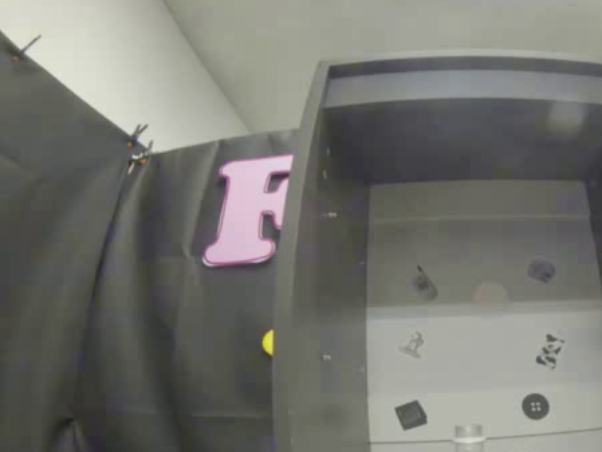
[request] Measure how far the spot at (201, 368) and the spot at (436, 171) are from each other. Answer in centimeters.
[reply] The distance is about 68.2cm.
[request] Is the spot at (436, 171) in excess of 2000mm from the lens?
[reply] No
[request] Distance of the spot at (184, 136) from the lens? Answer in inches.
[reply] The spot at (184, 136) sits about 93.8in away.
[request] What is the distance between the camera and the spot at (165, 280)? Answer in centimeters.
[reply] Approximately 108.1cm.
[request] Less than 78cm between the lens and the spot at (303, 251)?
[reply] Yes
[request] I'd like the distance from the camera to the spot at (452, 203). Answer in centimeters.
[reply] It's 71.1cm away.
